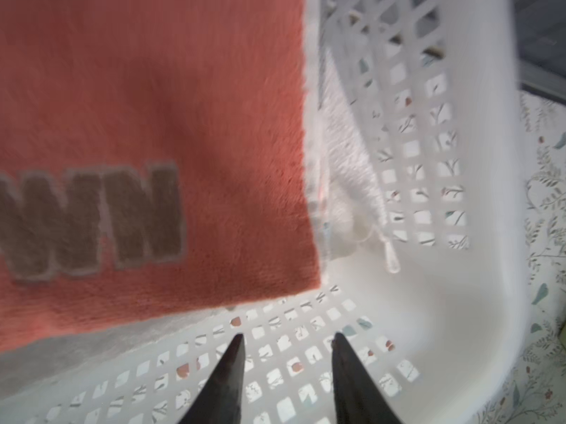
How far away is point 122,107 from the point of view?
86mm

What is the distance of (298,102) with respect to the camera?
9.3cm

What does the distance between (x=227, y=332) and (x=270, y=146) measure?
0.425ft

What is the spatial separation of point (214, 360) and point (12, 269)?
120 millimetres

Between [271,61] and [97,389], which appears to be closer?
[271,61]

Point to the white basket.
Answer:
(463, 191)

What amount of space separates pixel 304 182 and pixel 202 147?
1.65 inches

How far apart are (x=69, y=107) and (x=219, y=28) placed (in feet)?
0.189

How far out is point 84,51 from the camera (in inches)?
3.21

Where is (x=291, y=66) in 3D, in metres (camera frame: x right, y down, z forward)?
(0.003, -0.052, 0.090)

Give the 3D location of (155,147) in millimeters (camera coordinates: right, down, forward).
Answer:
(-47, -22, 89)

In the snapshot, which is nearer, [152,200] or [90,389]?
[152,200]

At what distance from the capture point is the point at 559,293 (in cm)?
28.6

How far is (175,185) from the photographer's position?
0.092 metres

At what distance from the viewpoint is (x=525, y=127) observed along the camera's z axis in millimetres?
243

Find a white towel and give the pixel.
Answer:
(347, 176)

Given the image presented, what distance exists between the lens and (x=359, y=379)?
2.73 inches

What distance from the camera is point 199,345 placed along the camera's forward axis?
0.162 meters

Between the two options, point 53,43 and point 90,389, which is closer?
point 53,43
